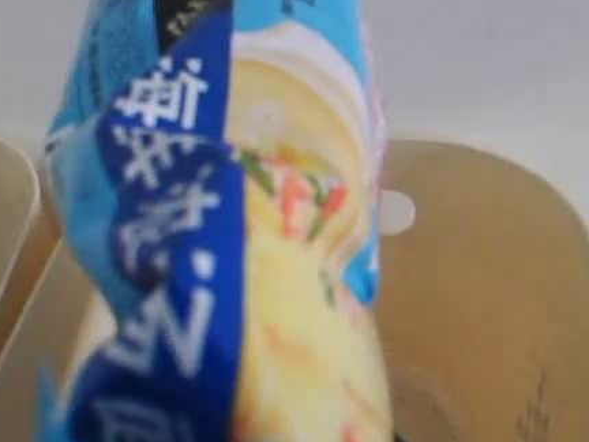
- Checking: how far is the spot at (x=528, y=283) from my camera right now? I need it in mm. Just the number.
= 250
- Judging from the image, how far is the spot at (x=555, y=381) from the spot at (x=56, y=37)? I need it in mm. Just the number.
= 217
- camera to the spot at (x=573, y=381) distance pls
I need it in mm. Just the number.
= 217
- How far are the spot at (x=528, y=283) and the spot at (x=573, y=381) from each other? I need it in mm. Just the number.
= 43
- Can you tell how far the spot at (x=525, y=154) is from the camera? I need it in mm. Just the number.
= 284
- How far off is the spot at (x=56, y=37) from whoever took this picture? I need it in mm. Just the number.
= 254
